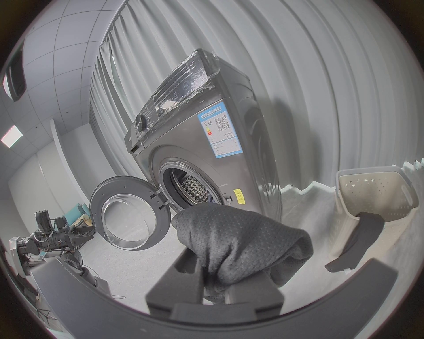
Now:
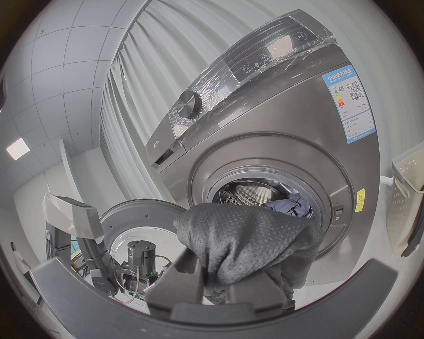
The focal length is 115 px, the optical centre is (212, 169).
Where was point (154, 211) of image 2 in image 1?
[128, 183]
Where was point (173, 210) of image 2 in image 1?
[141, 183]
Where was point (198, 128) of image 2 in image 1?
[147, 137]
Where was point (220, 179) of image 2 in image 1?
[163, 166]
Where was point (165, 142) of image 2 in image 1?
[134, 140]
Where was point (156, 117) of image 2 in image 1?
[140, 101]
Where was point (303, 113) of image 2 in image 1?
[189, 138]
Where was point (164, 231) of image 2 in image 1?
[136, 197]
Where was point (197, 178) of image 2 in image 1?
[154, 164]
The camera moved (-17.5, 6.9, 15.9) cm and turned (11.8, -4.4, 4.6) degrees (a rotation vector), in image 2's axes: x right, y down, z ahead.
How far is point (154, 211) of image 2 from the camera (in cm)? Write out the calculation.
Match in image 1: (128, 183)
Lens distortion: too large to triangulate
Depth by eye: about 31.5 cm
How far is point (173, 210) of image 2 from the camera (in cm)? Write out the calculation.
Match in image 1: (141, 183)
Lens distortion: too large to triangulate
Depth by eye: about 33.9 cm
